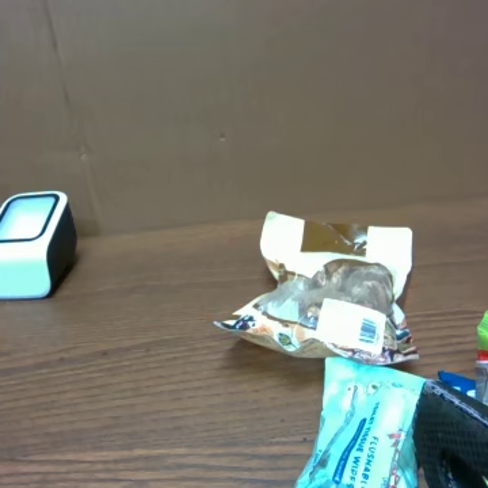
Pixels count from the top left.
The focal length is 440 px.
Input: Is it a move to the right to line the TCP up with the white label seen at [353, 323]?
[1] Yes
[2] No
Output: 1
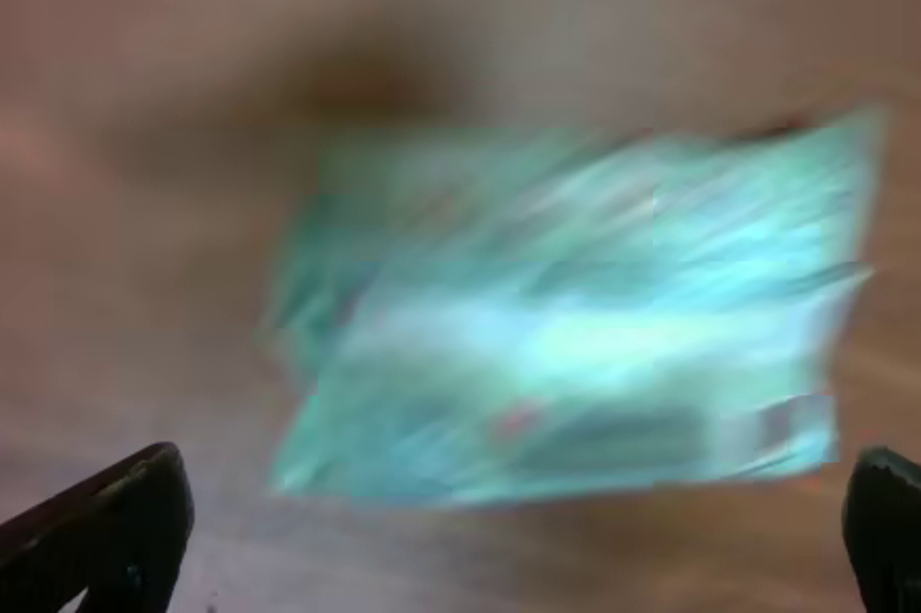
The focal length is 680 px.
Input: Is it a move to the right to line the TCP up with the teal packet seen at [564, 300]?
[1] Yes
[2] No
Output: 1
